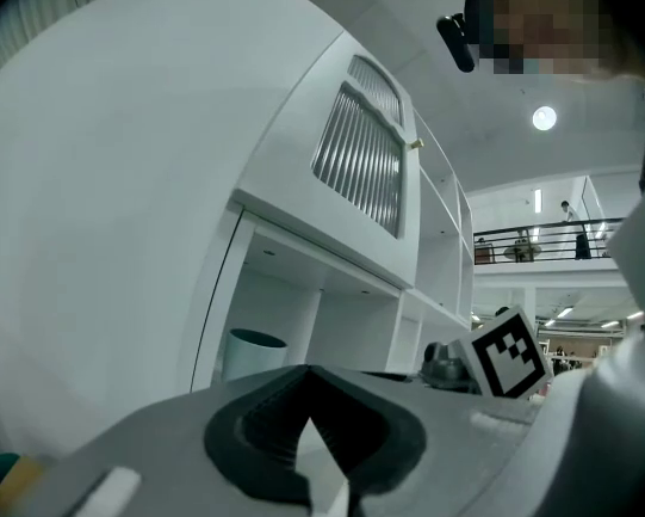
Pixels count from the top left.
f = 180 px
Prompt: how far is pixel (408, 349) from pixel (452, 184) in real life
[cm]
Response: roughly 76.2 cm

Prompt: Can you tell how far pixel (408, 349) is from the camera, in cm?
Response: roughly 75.0 cm

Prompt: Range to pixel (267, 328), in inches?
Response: roughly 14.8 in

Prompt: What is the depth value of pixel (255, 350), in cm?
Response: roughly 17.4 cm

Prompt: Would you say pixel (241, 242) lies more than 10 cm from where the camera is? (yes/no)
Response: yes

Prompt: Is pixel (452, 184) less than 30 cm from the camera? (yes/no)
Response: no

